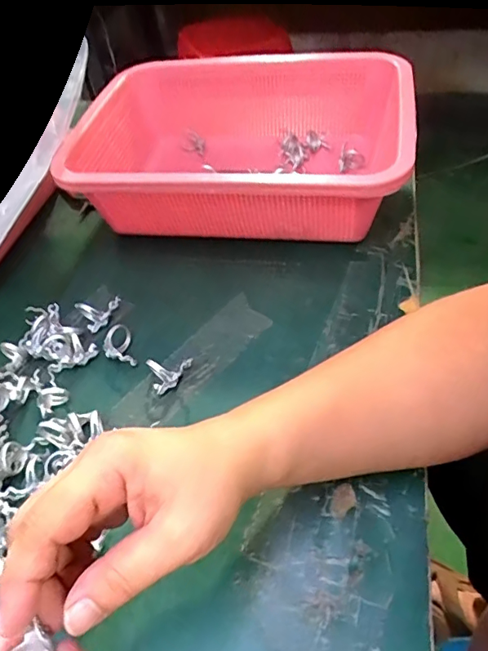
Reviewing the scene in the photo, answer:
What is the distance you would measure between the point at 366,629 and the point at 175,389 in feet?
0.628

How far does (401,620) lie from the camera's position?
0.841 ft

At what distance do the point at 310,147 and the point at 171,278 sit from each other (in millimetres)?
206

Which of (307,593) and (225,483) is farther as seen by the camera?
(307,593)

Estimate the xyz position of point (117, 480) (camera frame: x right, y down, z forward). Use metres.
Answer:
(-0.053, 0.064, 0.205)

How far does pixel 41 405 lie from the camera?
1.177 ft

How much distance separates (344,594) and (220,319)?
0.708ft

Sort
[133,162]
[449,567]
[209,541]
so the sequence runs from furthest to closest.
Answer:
[449,567] > [133,162] > [209,541]

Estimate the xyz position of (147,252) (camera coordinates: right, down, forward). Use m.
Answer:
(-0.090, -0.068, 0.461)

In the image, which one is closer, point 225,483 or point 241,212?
point 225,483

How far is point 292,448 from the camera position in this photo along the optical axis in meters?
0.245

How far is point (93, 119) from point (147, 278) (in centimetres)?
16.1

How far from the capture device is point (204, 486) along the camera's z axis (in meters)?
0.215

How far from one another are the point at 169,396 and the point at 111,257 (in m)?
0.169

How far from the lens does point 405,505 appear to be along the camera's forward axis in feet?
0.965

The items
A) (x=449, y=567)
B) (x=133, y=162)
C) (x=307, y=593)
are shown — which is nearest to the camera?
(x=307, y=593)

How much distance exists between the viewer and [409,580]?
26.8 centimetres

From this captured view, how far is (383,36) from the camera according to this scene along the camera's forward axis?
4.094 ft

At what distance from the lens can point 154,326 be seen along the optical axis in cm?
40.9

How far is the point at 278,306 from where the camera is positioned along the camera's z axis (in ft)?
1.326

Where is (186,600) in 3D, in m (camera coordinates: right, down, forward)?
(-0.032, 0.152, 0.272)

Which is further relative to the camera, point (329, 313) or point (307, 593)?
point (329, 313)
